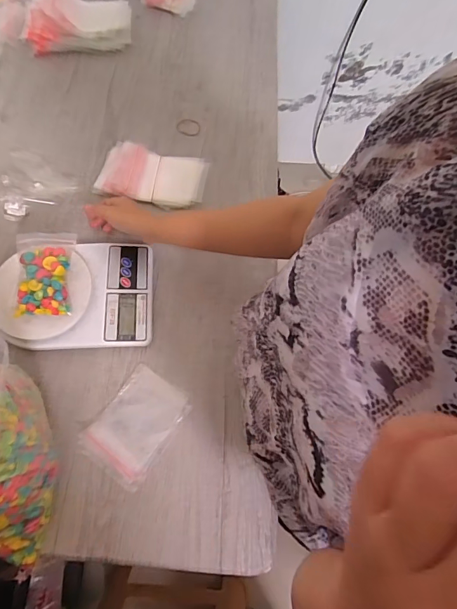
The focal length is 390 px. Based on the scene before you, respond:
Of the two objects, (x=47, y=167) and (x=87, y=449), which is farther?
(x=47, y=167)

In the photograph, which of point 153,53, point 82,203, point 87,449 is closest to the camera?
point 87,449

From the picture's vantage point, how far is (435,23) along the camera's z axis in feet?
3.53

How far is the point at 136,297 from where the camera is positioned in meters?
0.55

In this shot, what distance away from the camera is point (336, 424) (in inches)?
10.23

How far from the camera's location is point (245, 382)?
40.9 centimetres

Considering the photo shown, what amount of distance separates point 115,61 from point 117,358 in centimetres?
58.0

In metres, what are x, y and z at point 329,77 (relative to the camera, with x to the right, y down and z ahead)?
(0.319, -0.723, 1.210)

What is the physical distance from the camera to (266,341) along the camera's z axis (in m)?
0.35

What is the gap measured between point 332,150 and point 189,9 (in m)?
0.89

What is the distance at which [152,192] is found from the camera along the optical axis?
61.4 centimetres

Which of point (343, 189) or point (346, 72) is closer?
point (343, 189)

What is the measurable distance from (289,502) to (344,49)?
48.27 inches

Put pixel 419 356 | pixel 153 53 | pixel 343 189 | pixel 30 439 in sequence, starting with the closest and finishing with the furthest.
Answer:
pixel 419 356, pixel 343 189, pixel 30 439, pixel 153 53

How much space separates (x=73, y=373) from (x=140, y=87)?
0.54 metres

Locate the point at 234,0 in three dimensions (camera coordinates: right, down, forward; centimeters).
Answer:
(1.4, -67.5, 82.6)

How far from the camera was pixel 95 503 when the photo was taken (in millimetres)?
476

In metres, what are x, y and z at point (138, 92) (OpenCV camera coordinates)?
(-0.169, -0.399, 0.701)

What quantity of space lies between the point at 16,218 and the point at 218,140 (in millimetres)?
358

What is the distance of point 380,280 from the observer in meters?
0.24

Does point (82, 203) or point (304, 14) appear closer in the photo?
point (82, 203)

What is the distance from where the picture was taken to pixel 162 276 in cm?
56.5

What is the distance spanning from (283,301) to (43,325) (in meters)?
0.35
